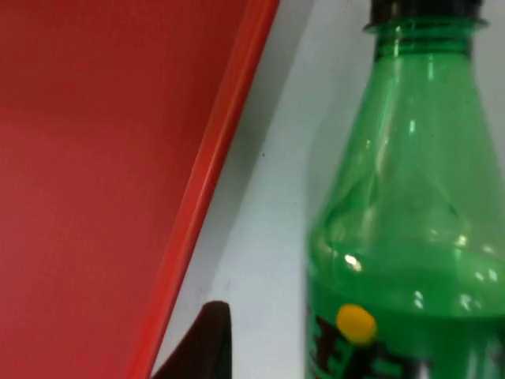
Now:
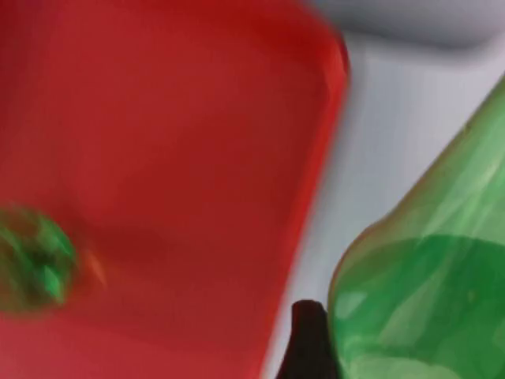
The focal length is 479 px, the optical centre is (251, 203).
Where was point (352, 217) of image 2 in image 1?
out of view
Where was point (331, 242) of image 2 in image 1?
out of view
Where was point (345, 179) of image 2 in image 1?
out of view
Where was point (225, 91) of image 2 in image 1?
out of view
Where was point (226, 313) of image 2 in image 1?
[167, 118]
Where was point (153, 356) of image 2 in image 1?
[48, 188]
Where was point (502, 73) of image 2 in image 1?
out of view
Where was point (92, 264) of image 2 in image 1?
out of view
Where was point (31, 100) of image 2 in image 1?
out of view
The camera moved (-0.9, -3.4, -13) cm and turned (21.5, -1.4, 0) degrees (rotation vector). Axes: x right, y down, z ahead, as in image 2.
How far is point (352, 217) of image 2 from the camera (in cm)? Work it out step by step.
Same point in image 1: out of view, so can't triangulate
Depth ≈ 30.1 cm
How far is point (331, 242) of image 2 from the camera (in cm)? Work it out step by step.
Same point in image 1: out of view, so can't triangulate
Depth ≈ 30.0 cm
